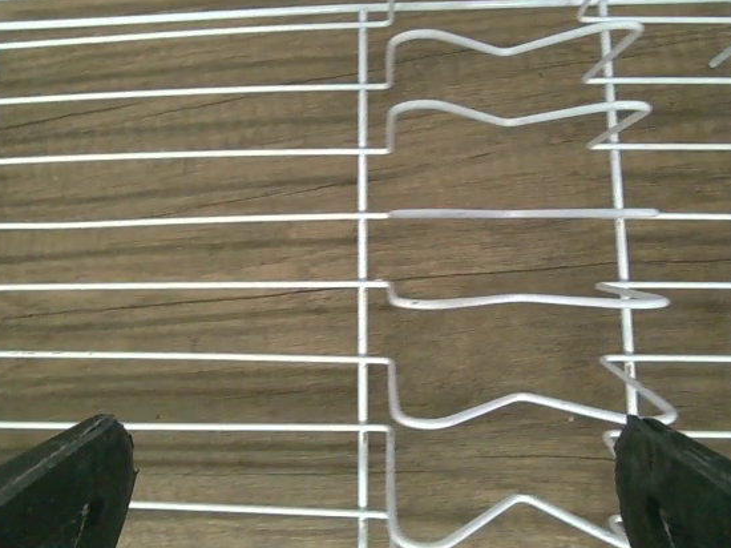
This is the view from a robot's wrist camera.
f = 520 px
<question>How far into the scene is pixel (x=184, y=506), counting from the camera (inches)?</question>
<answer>9.0 inches</answer>
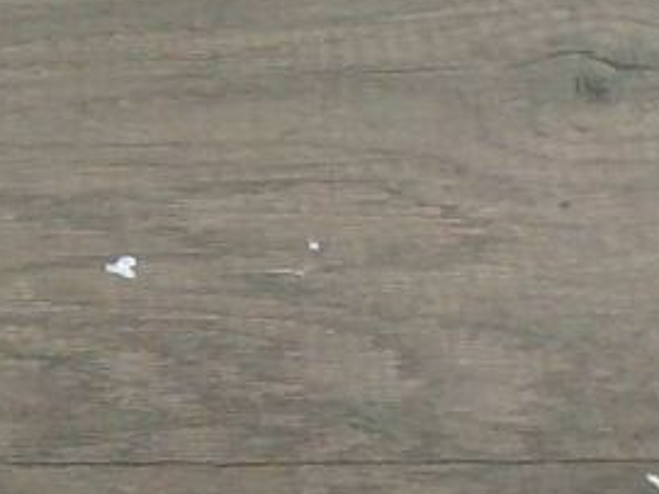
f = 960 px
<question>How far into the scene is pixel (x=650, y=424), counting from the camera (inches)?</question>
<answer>11.9 inches</answer>
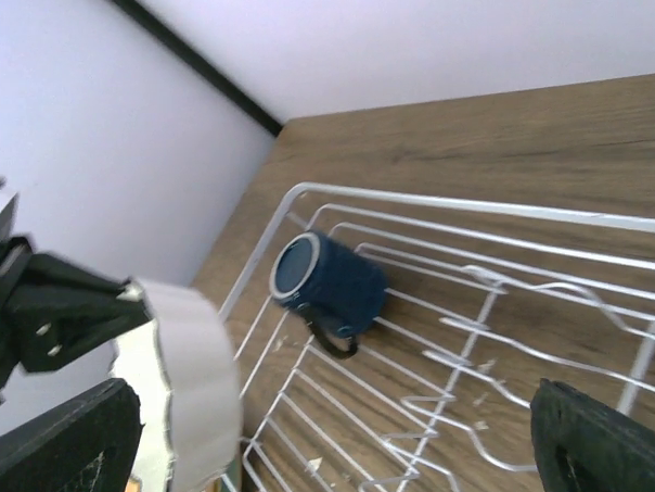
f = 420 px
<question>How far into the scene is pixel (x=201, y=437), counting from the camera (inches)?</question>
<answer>8.4 inches</answer>
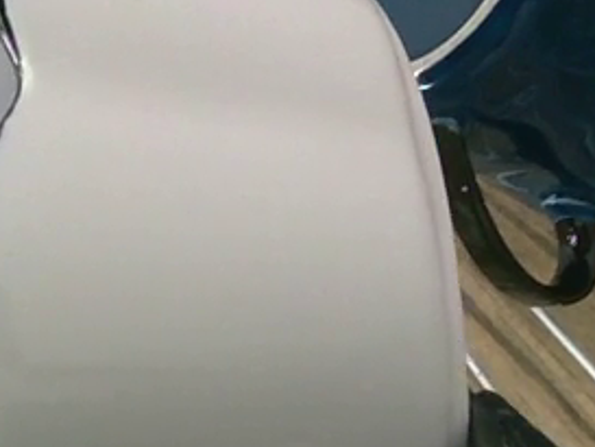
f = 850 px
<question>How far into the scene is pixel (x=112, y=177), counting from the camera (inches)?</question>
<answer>2.9 inches</answer>
